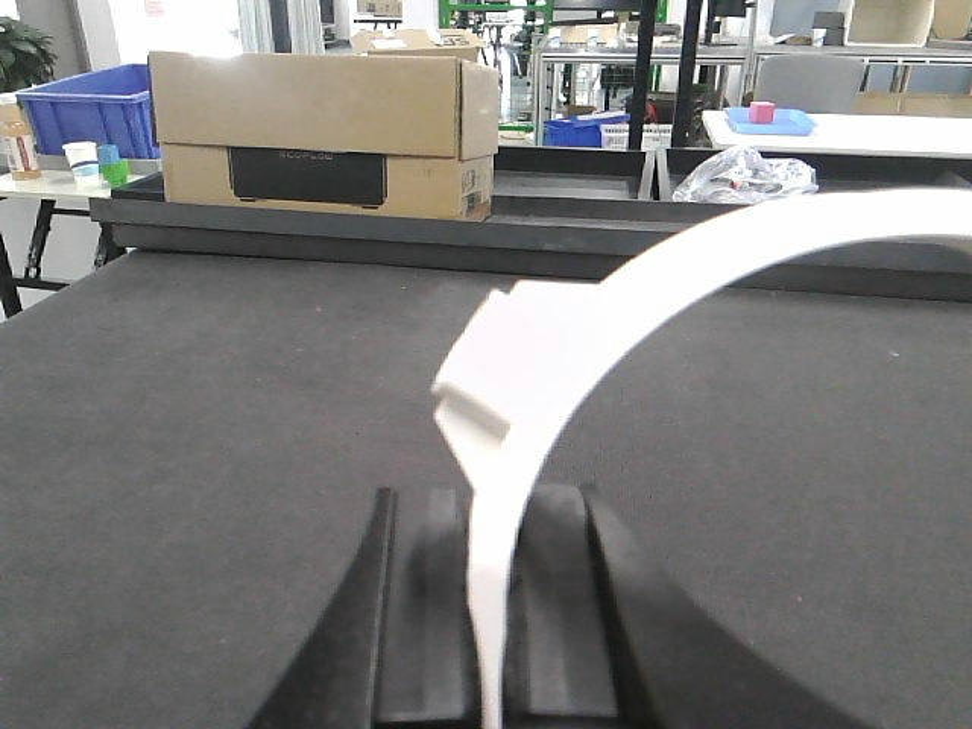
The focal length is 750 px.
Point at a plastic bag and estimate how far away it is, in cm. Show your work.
Pixel: (738, 175)
Opposite edges: (688, 175), (814, 175)
Apparent size = 814 - 688 = 126 px
True size ~ 26.4 cm
Depth = focal length * true size / apparent size = 750 * 26.4 / 126 = 157.1 cm
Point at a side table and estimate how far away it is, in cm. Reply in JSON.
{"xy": [69, 175], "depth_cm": 175.5}
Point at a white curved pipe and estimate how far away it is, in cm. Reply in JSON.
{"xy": [608, 312], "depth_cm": 10.0}
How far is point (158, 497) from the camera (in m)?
0.632
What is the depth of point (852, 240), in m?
0.097
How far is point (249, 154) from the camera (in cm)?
110.6
